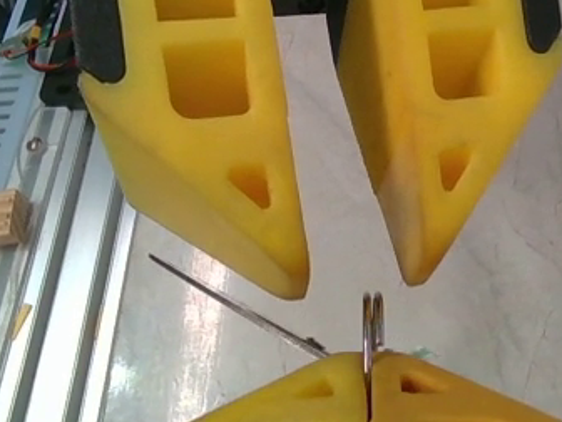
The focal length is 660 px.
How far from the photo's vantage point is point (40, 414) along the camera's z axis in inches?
14.17

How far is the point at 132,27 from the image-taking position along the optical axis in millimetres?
86

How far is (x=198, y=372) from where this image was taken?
1.152ft

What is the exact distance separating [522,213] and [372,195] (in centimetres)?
8.4

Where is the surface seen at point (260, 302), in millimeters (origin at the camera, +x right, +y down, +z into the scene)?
(-10, 48, 359)

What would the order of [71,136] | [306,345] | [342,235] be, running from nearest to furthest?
[306,345], [342,235], [71,136]

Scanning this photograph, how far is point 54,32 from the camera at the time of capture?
0.480 metres

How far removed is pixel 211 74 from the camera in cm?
9.0

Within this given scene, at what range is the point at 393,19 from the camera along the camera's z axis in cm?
9.4

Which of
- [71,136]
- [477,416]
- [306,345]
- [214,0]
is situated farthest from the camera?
[71,136]

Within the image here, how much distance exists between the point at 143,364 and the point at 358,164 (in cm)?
15.8

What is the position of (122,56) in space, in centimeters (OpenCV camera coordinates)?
(-2.0, -2.0, 8.6)

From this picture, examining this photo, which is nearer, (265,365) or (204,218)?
(204,218)

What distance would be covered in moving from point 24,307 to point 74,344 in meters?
0.040

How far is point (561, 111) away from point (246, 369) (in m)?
0.228

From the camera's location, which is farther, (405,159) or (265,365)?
(265,365)

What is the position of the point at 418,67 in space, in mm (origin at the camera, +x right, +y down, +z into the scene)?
(20, -20, 90)

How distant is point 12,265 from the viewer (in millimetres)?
401

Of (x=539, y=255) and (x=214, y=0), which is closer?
(x=214, y=0)

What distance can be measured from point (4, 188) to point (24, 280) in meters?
0.066

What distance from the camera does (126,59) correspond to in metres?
0.086

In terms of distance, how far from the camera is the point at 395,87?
9.7cm
